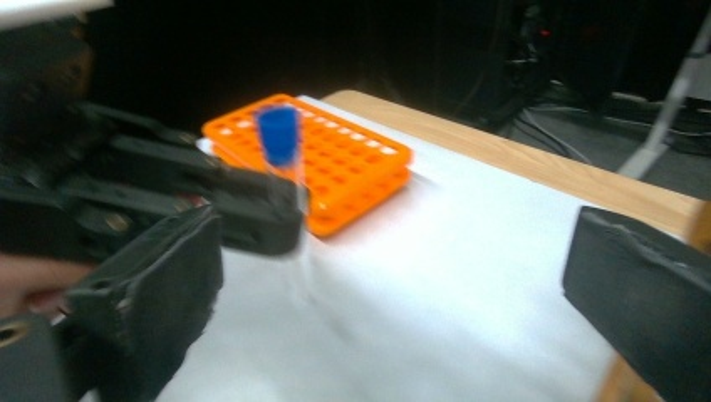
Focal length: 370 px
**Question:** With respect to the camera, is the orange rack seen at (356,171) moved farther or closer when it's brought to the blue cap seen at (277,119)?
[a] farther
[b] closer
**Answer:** b

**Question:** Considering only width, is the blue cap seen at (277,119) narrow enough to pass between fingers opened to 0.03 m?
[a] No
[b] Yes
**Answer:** b

